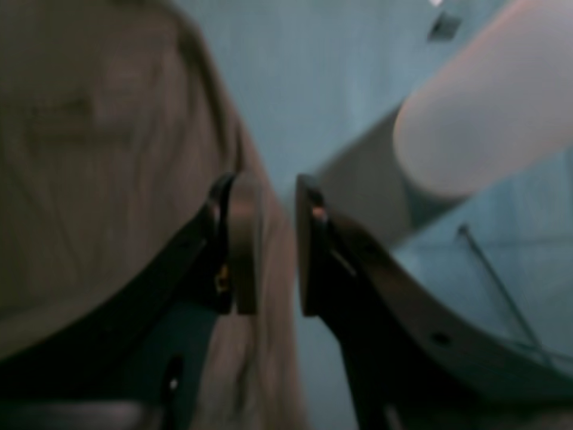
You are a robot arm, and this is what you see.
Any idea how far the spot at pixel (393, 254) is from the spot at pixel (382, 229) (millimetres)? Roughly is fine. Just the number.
18
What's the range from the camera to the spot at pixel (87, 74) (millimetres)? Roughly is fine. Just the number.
219
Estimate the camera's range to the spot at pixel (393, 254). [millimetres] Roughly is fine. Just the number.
219
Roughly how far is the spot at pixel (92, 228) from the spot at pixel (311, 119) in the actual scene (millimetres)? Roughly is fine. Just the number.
163
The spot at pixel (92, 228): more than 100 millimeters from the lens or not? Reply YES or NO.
YES
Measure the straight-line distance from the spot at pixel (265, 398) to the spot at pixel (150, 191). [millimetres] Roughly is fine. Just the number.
149
